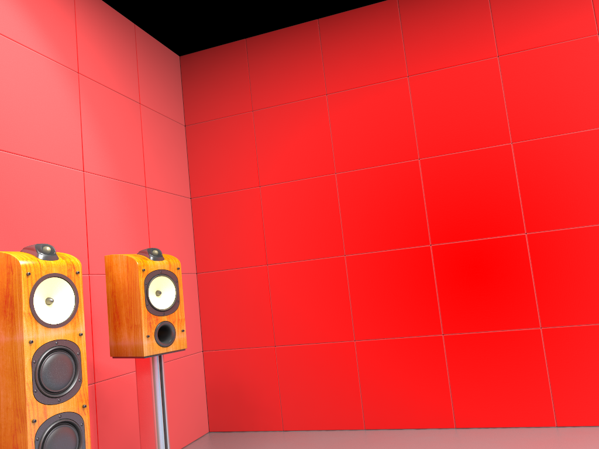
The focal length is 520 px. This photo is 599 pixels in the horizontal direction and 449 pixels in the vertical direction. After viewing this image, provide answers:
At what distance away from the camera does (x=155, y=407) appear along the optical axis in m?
1.99

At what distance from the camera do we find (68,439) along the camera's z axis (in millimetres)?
1503

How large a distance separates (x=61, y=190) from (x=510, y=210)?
89.4 inches

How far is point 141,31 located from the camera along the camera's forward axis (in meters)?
3.16

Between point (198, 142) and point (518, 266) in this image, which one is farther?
point (198, 142)

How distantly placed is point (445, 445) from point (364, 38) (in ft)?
7.61

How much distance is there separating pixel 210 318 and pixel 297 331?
59cm

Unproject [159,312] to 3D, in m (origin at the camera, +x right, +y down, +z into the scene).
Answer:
(-0.54, 0.34, 2.01)

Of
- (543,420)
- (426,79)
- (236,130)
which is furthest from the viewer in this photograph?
(236,130)

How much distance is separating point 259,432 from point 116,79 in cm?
221

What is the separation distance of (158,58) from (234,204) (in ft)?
3.44

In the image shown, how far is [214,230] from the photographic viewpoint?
11.1 feet

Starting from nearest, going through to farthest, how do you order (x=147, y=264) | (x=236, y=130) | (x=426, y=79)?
(x=147, y=264) → (x=426, y=79) → (x=236, y=130)

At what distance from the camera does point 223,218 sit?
132 inches

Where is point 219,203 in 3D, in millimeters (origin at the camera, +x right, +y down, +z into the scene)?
(-524, -139, 3377)

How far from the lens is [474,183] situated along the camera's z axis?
2877 mm

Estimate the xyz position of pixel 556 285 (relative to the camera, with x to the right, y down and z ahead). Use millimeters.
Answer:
(1340, 319, 2704)

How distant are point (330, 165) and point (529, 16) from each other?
1.37m

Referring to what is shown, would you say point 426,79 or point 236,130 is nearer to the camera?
point 426,79

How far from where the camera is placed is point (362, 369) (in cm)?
299

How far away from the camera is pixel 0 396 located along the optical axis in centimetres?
147

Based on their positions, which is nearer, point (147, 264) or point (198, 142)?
point (147, 264)

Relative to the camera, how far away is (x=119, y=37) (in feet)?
9.61
